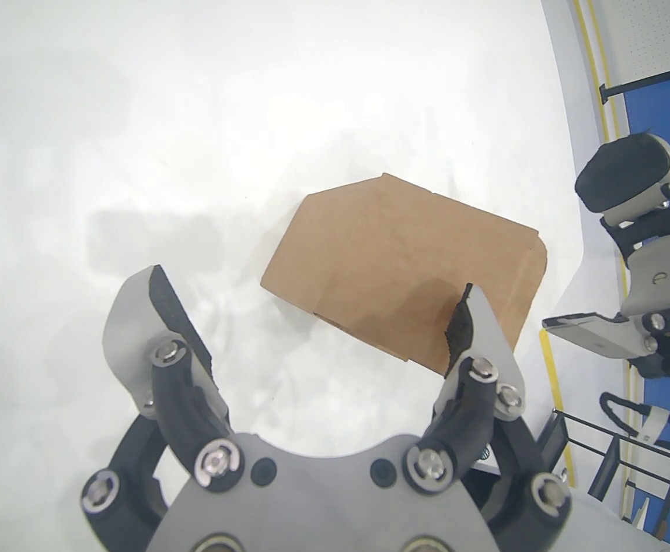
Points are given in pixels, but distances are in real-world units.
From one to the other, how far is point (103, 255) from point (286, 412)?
0.167m

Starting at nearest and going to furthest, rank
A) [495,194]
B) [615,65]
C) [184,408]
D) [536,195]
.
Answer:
1. [184,408]
2. [495,194]
3. [536,195]
4. [615,65]

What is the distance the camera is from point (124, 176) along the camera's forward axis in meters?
0.147

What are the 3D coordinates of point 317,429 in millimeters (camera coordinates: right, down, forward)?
(-15, 133, 238)

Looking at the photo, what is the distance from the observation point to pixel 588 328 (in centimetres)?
13.1

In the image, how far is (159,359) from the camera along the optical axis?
7.2 centimetres

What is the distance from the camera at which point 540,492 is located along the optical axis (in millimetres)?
62

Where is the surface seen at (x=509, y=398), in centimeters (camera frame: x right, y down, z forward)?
(5.0, 3.5, 7.9)

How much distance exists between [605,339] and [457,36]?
0.322m

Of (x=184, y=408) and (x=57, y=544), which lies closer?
(x=184, y=408)

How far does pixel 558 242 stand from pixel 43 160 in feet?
2.070

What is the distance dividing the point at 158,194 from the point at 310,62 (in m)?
0.145

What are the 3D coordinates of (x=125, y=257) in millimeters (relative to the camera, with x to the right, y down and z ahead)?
(-118, -11, 151)

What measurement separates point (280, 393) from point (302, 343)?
4.2 cm

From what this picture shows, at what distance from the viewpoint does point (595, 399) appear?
2.556 meters

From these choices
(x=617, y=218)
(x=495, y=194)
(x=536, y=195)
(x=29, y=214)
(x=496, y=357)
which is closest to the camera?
(x=496, y=357)

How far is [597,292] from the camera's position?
2.316m

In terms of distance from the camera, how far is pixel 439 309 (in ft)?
0.429

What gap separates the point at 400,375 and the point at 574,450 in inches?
127.97

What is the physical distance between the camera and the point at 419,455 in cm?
5.7

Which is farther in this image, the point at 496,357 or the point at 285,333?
the point at 285,333

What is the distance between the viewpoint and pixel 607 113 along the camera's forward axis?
6.820ft

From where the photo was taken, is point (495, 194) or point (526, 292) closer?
point (526, 292)
